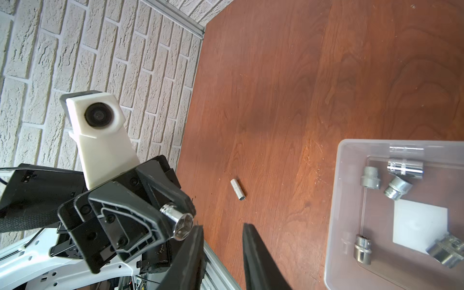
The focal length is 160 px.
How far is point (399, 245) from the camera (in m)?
0.175
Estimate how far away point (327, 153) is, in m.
0.246
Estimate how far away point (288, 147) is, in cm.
29.7
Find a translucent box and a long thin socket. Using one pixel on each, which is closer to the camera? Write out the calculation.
Translucent box: at (334, 200), depth: about 17.1 cm
Long thin socket: at (238, 189), depth: about 36.8 cm
Depths: 17.1 < 36.8
Answer: translucent box
